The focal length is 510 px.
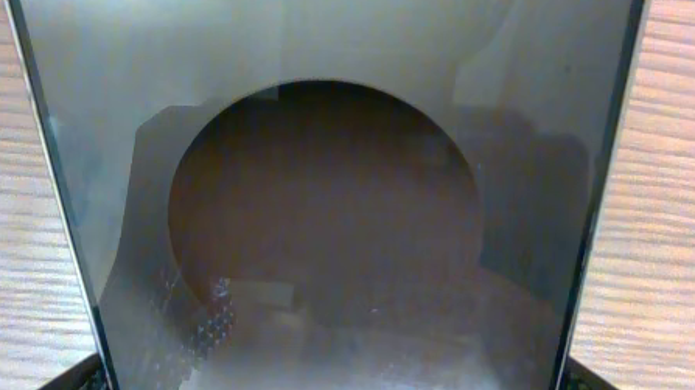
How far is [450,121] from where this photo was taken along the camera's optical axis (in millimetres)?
77

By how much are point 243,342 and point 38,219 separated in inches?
3.34

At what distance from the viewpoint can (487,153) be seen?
0.079 metres

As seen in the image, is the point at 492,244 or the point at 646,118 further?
the point at 646,118

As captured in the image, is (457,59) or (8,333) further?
(8,333)

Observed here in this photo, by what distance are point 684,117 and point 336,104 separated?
0.391 ft

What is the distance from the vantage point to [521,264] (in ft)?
0.279

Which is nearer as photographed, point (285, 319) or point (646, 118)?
point (285, 319)

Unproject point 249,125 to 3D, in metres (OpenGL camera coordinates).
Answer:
(-0.015, 0.011, -0.078)

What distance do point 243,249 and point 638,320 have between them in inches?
5.51

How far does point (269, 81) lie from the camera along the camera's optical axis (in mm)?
76

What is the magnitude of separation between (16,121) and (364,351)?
0.110m

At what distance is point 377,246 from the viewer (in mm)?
84

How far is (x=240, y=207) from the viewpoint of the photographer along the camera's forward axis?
83 millimetres

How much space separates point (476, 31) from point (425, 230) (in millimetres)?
31

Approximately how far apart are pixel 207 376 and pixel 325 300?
0.028m

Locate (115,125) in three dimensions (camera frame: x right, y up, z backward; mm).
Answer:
(-36, 11, -78)

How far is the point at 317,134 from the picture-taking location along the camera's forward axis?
0.078 m

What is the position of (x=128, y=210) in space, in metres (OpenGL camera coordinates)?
(-0.036, -0.003, -0.083)

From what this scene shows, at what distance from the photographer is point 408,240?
0.274 ft

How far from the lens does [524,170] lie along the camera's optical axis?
0.263 feet
